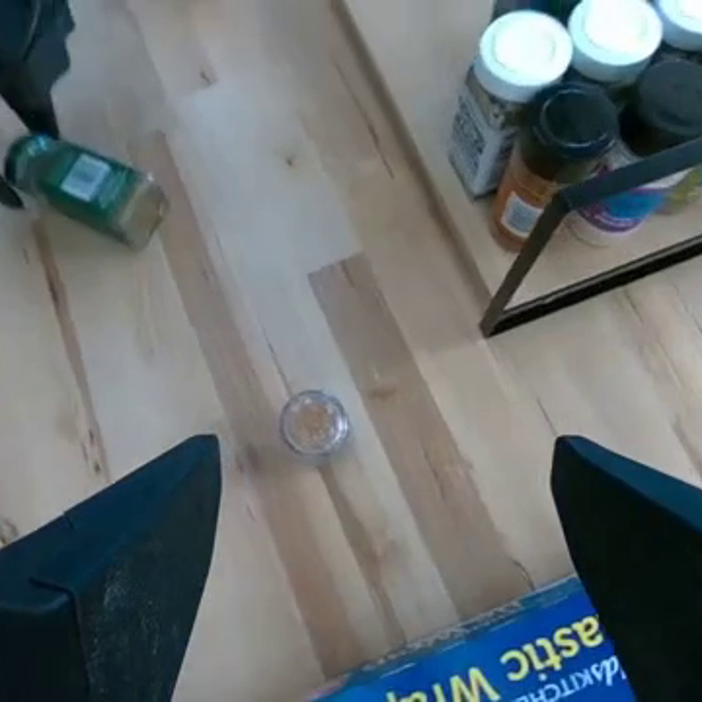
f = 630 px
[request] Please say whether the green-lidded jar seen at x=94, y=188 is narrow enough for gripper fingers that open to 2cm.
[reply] no
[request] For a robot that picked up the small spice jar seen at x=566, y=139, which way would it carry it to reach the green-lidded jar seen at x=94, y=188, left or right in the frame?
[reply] left
